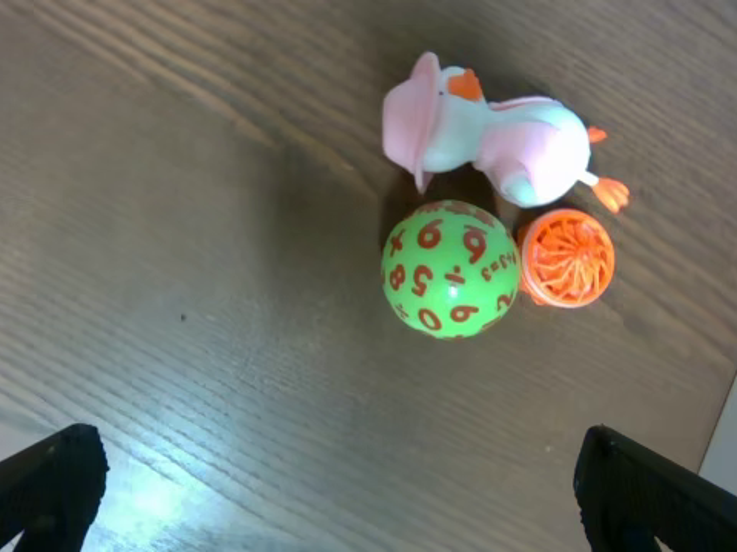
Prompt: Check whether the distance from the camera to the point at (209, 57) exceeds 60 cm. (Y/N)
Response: N

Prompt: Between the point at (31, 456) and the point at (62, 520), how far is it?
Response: 1.5 cm

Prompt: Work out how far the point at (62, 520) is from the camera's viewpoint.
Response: 8.0 cm

